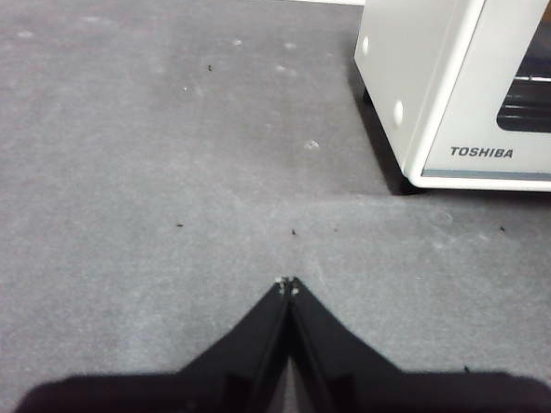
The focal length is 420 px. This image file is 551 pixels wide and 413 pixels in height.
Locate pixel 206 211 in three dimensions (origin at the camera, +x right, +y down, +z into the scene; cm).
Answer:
(-4.6, 0.3, 28.3)

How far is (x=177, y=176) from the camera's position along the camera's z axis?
1.013 ft

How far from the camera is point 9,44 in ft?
1.515

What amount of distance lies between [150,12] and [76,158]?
0.344 m

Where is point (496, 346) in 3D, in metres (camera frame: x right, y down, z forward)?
(0.116, 0.073, 0.219)

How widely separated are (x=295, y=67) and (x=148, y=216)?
27.6 cm

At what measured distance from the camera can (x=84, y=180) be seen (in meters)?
0.298

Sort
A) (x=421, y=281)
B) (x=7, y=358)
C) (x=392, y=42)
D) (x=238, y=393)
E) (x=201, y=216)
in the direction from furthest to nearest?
1. (x=392, y=42)
2. (x=201, y=216)
3. (x=421, y=281)
4. (x=7, y=358)
5. (x=238, y=393)

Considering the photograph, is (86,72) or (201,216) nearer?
(201,216)

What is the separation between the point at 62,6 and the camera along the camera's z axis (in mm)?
567

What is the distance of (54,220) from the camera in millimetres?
267

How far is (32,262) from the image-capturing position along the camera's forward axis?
0.241 metres

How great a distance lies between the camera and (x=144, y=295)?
0.229 m

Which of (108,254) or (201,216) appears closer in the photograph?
(108,254)

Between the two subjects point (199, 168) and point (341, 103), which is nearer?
point (199, 168)

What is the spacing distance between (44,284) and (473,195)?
0.948ft

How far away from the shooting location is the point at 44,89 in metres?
0.391

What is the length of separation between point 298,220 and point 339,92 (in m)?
0.203

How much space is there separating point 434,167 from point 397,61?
0.275 feet

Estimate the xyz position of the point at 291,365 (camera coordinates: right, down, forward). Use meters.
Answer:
(0.005, 0.045, 0.121)

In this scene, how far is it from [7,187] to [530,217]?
36.0cm

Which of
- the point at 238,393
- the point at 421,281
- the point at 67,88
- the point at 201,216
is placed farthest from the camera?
the point at 67,88

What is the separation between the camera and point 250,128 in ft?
1.208
